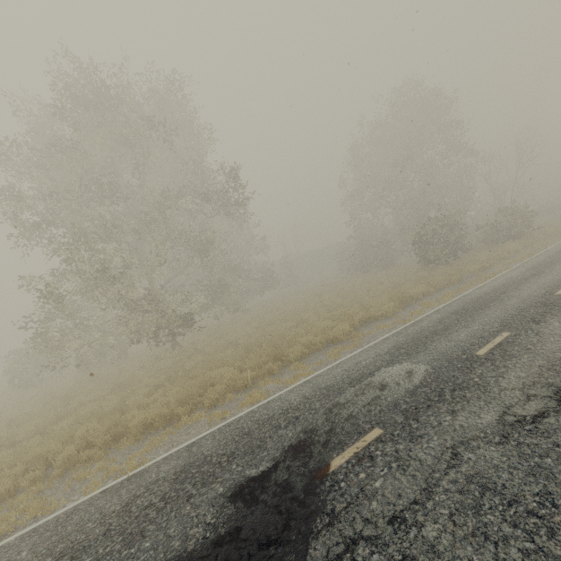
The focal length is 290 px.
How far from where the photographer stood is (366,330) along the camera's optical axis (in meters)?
12.4

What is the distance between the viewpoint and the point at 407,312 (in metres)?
13.3

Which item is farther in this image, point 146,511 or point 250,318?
point 250,318

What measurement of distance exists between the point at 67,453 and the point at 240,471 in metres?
5.95

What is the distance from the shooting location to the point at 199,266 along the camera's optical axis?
69.2 ft

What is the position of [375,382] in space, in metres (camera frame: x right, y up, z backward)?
(2.34, -2.50, -7.01)

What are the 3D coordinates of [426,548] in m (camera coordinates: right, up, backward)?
(1.57, -2.89, -3.08)

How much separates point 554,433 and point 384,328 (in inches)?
301

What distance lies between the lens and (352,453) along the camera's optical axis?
4788 mm

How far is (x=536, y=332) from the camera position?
23.2 feet

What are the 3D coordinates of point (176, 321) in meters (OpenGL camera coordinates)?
(-5.60, -2.23, -15.53)

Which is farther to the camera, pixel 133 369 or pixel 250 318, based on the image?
pixel 250 318

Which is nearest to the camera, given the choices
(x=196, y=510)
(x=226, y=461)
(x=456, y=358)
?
(x=196, y=510)

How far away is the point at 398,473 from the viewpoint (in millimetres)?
4116

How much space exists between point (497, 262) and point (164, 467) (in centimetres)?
2067

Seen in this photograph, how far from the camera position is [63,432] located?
30.6 feet

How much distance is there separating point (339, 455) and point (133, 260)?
1350cm

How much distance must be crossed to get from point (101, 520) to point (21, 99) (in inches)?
829

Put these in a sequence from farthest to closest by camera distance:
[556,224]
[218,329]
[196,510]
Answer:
1. [556,224]
2. [218,329]
3. [196,510]

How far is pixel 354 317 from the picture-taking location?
13.3 metres

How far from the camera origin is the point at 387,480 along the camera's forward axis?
405 centimetres

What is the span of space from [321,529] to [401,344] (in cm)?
643

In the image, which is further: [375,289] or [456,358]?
[375,289]
